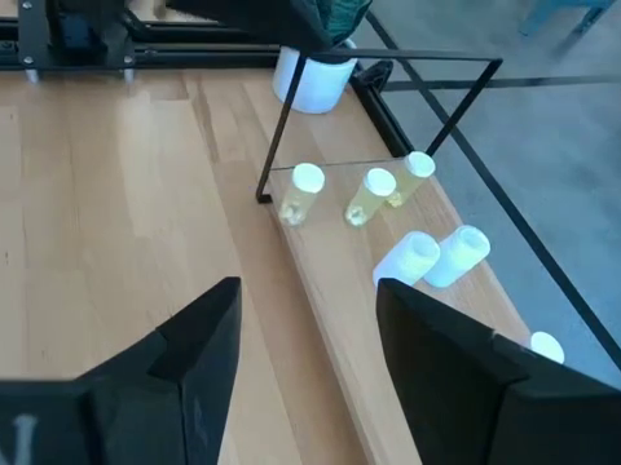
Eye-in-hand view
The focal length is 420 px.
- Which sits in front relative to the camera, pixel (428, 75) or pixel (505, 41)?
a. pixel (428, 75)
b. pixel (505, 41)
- a
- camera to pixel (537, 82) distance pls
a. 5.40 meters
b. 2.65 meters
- b
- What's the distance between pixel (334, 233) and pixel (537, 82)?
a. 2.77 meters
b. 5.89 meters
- a
